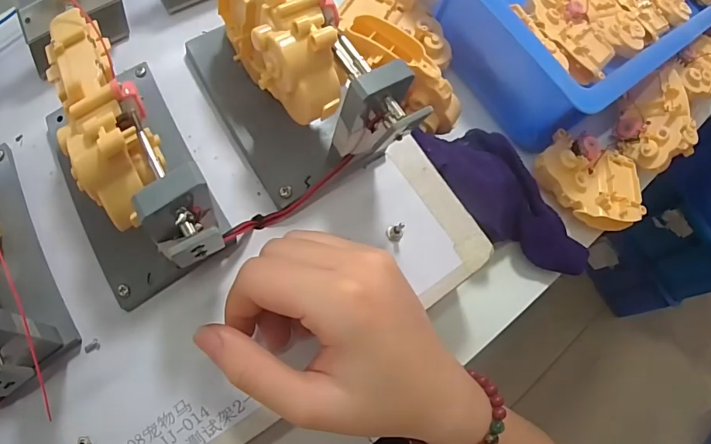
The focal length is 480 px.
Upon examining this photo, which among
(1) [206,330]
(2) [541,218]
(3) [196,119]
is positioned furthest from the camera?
(2) [541,218]

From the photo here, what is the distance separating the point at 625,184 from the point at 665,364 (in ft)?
3.824

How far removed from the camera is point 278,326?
21.2 centimetres

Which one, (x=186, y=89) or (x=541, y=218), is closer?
(x=186, y=89)

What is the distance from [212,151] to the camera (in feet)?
0.815

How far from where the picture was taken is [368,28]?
295 mm

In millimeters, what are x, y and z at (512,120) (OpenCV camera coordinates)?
(124, -82, 361)

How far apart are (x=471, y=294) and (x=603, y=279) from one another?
1020mm

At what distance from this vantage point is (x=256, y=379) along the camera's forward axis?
0.566 feet

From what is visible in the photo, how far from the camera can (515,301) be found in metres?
0.332

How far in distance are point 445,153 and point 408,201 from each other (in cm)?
4.8

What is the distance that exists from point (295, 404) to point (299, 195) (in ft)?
0.353

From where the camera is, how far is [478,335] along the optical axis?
0.319 meters

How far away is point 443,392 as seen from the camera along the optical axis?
0.202 m

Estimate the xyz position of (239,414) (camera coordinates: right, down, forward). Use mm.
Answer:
(-59, 90, 210)

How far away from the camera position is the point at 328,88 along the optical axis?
20.1 centimetres

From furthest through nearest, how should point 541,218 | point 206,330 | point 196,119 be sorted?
point 541,218 > point 196,119 > point 206,330

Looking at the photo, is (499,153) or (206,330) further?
(499,153)

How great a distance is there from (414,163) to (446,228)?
0.138 ft

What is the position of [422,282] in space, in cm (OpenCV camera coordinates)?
(3.5, 3.2, 25.1)

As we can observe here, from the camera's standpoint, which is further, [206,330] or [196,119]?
[196,119]

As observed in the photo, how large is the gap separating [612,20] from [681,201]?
0.595m

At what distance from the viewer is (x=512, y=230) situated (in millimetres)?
314
